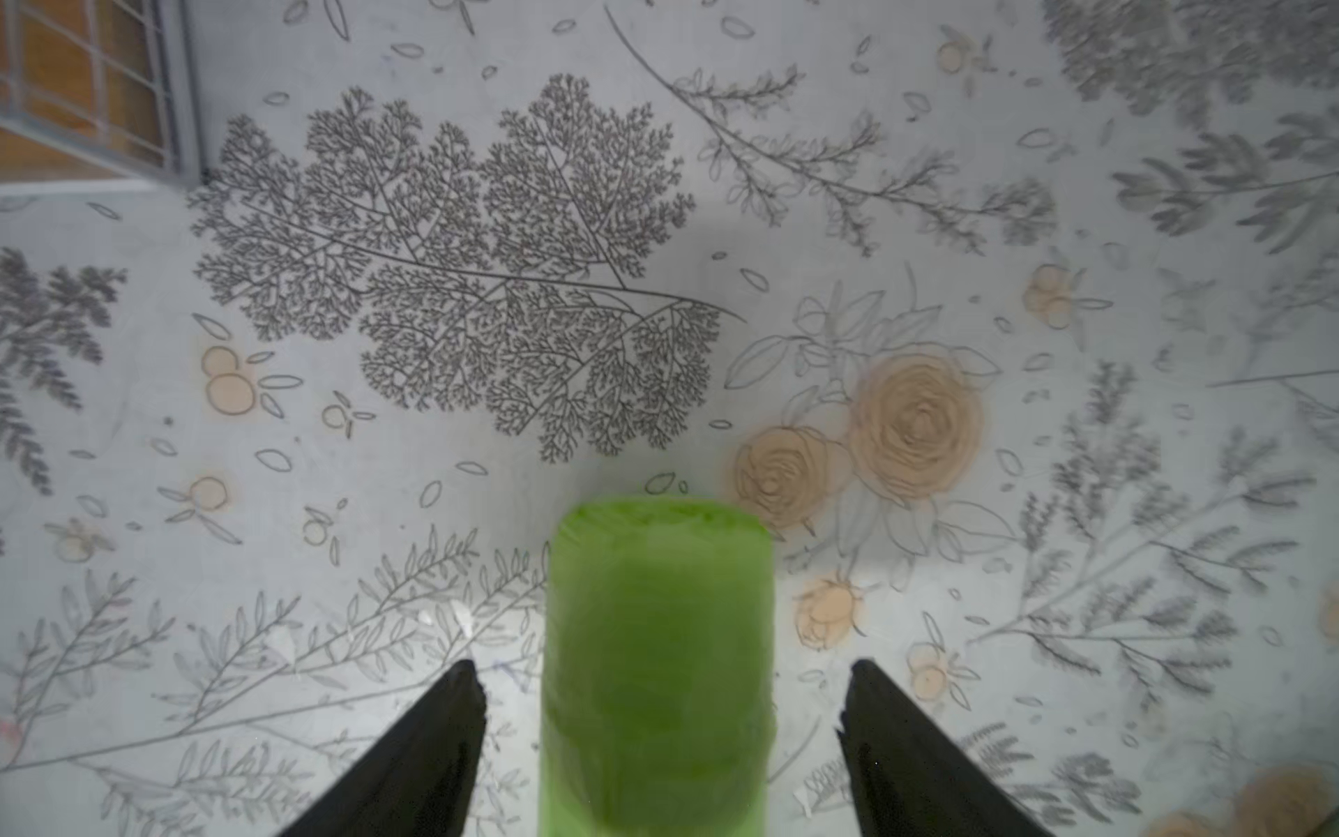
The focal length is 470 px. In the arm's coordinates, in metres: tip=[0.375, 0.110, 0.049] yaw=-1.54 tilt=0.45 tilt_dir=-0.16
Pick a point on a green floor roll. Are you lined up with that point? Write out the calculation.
Green floor roll: at (655, 579)
Where the gripper would land: (666, 686)
Offset right in the picture ≈ -0.002 m
Offset up in the picture ≈ 0.023 m
Picture right, in the arm's axes = (cos(yaw), sin(yaw)) = (cos(-1.54), sin(-1.54)) = (0.031, -1.000)
Picture up, in the arm's axes = (-sin(yaw), cos(yaw)) = (1.000, 0.031)
Move = offset right * picture right + offset up * picture up = -0.002 * (0.031, -1.000) + 0.023 * (1.000, 0.031) = (0.023, 0.003) m
Goal = tip + move = (0.375, 0.110) + (0.023, 0.003) = (0.398, 0.113) m
Distance to move = sqrt(0.023^2 + 0.003^2) = 0.023 m
Lined up (within 0.02 m)? 0.023 >= 0.02, so no
